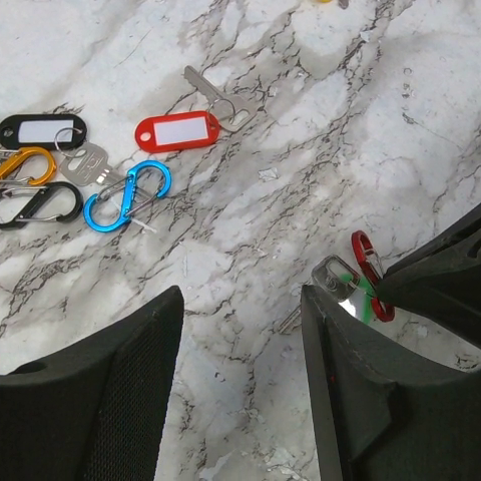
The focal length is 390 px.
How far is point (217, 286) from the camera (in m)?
0.211
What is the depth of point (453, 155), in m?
0.245
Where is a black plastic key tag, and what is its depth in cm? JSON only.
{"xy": [29, 129], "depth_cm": 21.9}
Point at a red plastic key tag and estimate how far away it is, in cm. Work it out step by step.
Position in the image: (191, 129)
Edge pixels: (135, 137), (220, 126)
Size in the image = sqrt((220 - 135)^2 + (137 - 126)^2) = 86 px
Real size: about 4.9 cm
Depth = focal length * real size / size in the image = 390 * 4.9 / 86 = 22.2 cm
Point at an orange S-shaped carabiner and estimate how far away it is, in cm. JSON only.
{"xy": [20, 155], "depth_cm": 21.1}
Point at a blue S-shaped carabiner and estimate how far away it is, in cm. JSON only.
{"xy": [131, 175], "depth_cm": 21.3}
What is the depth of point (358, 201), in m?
0.231
